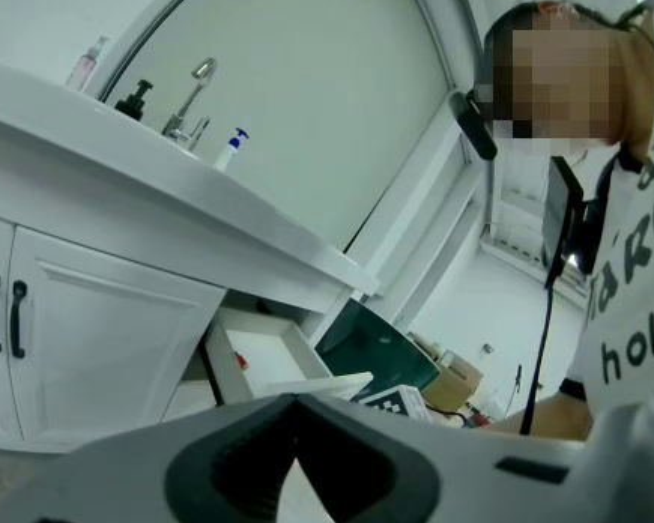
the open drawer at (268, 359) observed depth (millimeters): 461
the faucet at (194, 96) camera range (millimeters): 452
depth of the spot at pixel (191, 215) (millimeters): 243
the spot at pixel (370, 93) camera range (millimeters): 1146
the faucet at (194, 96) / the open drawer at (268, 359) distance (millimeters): 673
